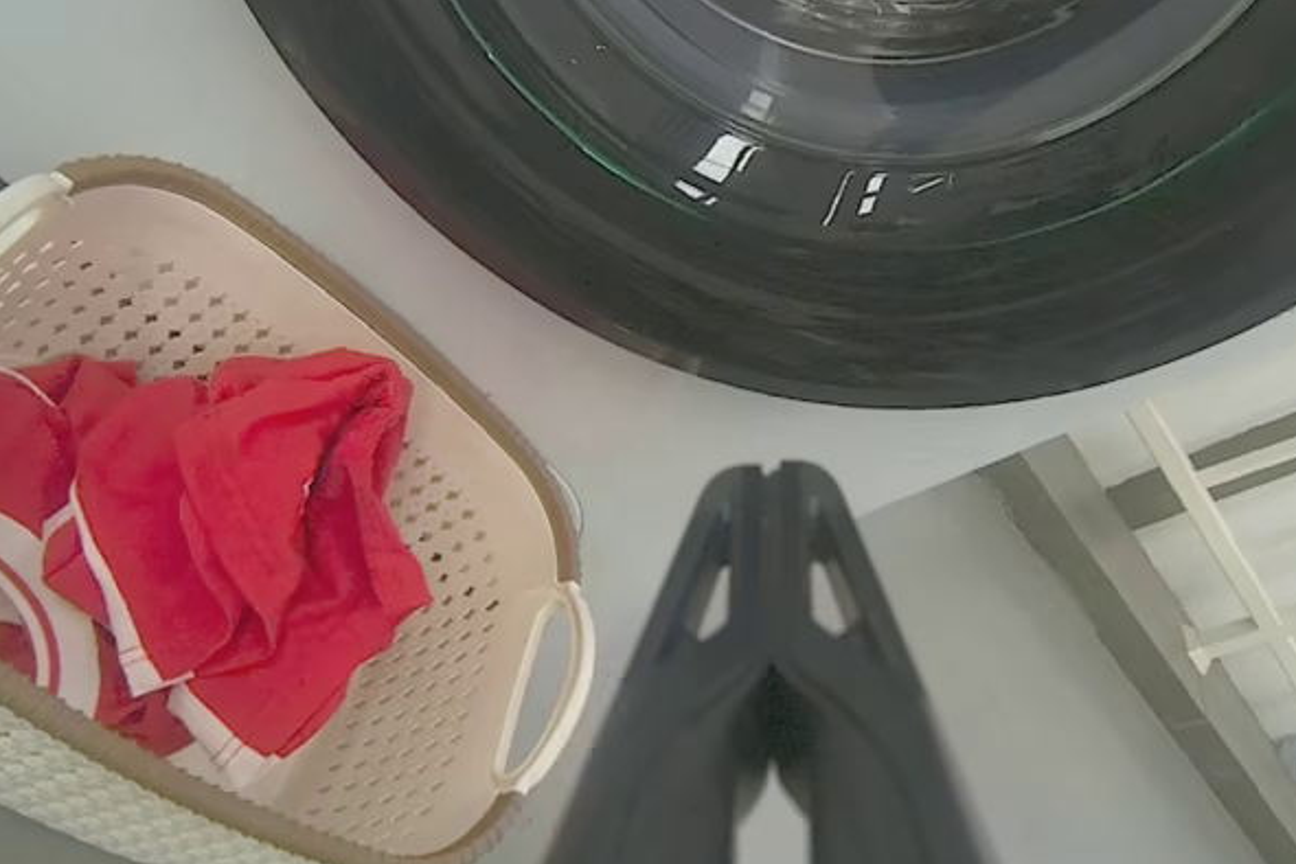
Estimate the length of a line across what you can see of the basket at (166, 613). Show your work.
Actual span ≈ 25.7 cm
Edges: (31, 816), (373, 303)
Span in the image = sqrt((373 - 31)^2 + (816 - 303)^2) = 617 px
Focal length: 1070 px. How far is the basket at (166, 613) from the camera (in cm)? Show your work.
Depth = focal length * actual span / span in the image = 1070 * 25.7 / 617 = 44.6 cm
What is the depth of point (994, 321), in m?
0.442
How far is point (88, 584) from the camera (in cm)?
41.2
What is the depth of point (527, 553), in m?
0.567
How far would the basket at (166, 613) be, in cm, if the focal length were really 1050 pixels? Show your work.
Depth = focal length * actual span / span in the image = 1050 * 25.7 / 617 = 43.7 cm
